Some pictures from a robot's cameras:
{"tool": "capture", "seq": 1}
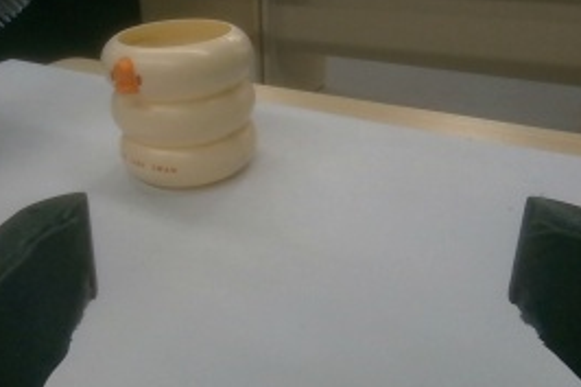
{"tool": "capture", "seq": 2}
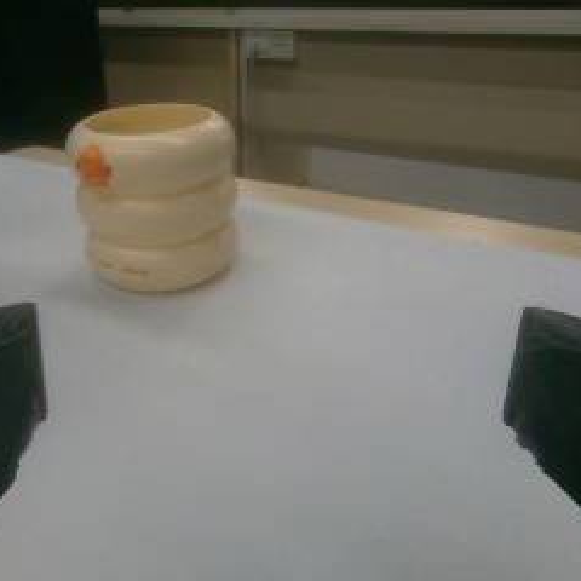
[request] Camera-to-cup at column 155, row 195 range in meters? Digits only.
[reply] 0.301
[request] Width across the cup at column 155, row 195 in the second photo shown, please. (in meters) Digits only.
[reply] 0.096
